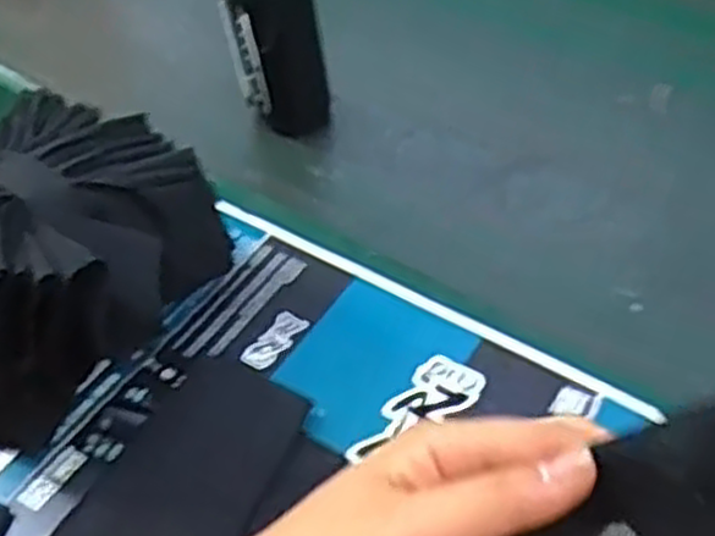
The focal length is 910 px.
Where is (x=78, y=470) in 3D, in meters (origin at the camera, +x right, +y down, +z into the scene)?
(-0.157, 0.115, 0.511)

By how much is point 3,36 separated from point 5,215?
0.373m

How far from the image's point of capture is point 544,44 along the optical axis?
73.3cm

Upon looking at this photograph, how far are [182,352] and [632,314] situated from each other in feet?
0.922

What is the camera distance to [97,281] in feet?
1.515

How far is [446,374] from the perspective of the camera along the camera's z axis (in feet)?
1.756

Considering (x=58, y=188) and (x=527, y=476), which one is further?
(x=58, y=188)

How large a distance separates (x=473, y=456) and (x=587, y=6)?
22.24 inches

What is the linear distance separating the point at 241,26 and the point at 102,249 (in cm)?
22.5

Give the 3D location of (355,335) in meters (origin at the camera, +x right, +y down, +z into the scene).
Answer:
(-0.002, 0.041, 0.557)

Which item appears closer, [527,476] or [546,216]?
[527,476]

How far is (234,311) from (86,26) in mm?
382

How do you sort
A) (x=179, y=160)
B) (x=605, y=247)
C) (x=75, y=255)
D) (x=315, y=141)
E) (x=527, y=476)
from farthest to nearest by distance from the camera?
(x=315, y=141), (x=605, y=247), (x=179, y=160), (x=75, y=255), (x=527, y=476)

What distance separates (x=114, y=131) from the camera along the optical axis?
548 millimetres

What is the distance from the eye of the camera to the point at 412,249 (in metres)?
0.611

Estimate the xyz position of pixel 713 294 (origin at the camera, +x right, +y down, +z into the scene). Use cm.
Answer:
(22.6, 1.7, 58.6)

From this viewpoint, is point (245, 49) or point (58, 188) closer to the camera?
point (58, 188)

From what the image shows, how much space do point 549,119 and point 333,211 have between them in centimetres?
18.3

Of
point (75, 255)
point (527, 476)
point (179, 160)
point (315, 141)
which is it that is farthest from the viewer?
point (315, 141)

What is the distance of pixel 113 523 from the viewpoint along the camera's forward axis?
18.02 inches

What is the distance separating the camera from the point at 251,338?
56.1cm

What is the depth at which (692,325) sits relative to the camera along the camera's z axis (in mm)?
570

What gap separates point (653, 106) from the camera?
2.250ft
